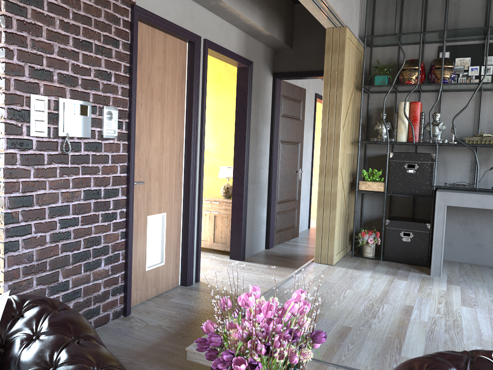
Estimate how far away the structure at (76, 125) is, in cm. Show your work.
Edges: (69, 98), (68, 153)
True span ≈ 37.8 cm
Span in the image = sqrt((69 - 68)^2 + (153 - 98)^2) = 55 px
Focal length ≈ 430 px
Depth = focal length * true span / span in the image = 430 * 37.8 / 55 = 295.5 cm
